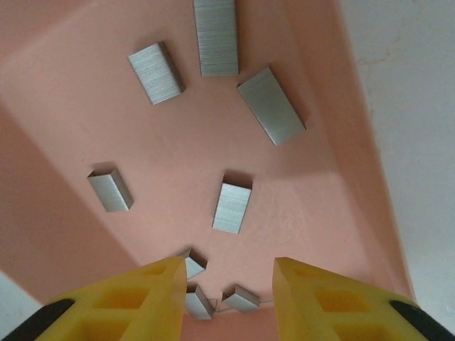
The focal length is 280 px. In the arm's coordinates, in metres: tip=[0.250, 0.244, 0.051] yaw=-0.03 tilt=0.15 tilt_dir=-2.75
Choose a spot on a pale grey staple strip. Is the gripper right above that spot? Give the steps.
Pale grey staple strip: at (261, 91)
Where the gripper would land: (240, 213)
Gap right in the picture ~ 0.005 m
Gap up in the picture ~ 0.052 m
Picture right, in the arm's axes = (cos(yaw), sin(yaw)) = (cos(-0.03), sin(-0.03)) = (1.000, -0.030)
Picture up, in the arm's axes = (-sin(yaw), cos(yaw)) = (0.030, 1.000)
Move = gap right * picture right + gap up * picture up = 0.005 * (1.000, -0.030) + 0.052 * (0.030, 1.000) = (0.007, 0.052) m
Target = tip + move = (0.250, 0.244) + (0.007, 0.052) = (0.257, 0.296) m
Distance to move = sqrt(0.007**2 + 0.052**2) = 0.052 m
Lined up (within 0.02 m)? 0.052 >= 0.02, so no
